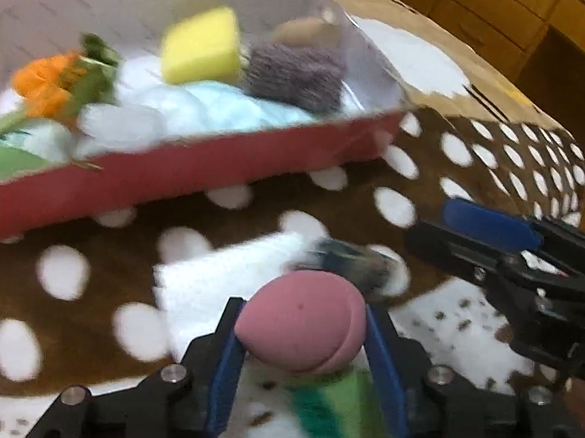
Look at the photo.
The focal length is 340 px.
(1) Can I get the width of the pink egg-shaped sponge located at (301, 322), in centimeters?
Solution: 3.8 centimeters
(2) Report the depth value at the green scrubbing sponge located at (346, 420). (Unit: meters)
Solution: 0.109 meters
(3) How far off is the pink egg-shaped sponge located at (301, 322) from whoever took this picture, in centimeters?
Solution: 10.0 centimeters
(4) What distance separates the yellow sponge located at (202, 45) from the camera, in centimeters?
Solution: 20.6 centimeters
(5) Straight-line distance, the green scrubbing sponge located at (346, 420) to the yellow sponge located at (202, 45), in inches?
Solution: 9.1 inches
